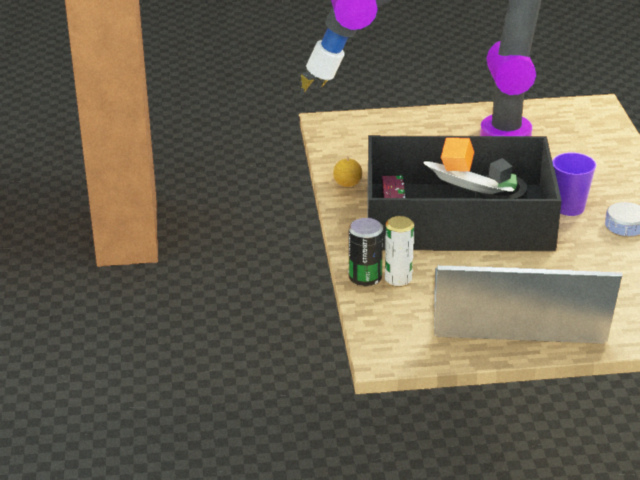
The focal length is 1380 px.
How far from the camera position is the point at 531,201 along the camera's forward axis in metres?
2.714

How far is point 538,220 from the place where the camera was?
2.739 metres

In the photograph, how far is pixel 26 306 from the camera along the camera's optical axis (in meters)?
3.937

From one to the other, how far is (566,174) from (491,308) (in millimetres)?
480

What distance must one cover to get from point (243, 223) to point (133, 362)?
0.734 m

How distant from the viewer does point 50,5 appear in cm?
567.0

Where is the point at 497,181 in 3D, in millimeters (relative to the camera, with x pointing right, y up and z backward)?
(366, 121, -2843)

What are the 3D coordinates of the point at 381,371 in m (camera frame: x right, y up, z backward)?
(0.110, -0.235, -2.468)

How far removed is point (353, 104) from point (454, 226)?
223.3 cm

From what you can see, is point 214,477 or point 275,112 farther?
point 275,112

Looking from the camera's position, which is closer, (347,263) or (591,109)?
(347,263)

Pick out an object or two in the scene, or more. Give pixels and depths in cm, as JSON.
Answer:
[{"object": "plate", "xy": [467, 175], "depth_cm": 291.6}, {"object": "can", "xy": [399, 251], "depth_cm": 263.3}]

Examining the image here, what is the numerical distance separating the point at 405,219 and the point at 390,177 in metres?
0.321

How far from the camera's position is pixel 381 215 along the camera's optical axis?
274.2cm

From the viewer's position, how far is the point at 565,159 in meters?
2.893

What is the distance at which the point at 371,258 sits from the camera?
2644 mm

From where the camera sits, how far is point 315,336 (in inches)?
149.95

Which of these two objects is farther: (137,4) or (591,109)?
(137,4)
